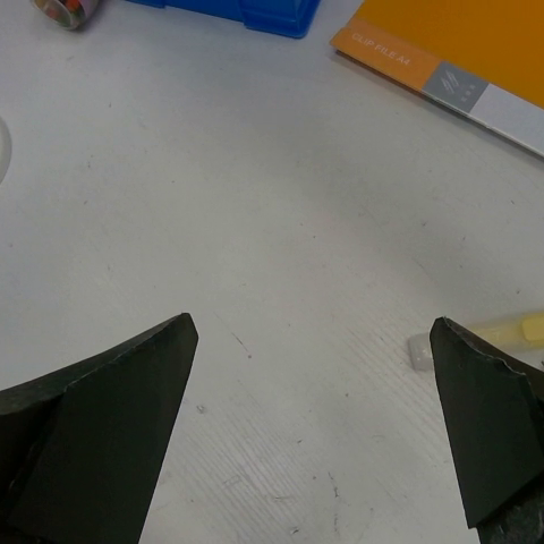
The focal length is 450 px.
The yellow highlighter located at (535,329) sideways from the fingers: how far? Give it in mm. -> It comes to 139 mm to the right.
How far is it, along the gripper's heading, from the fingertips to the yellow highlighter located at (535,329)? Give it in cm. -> 7.6 cm or so.
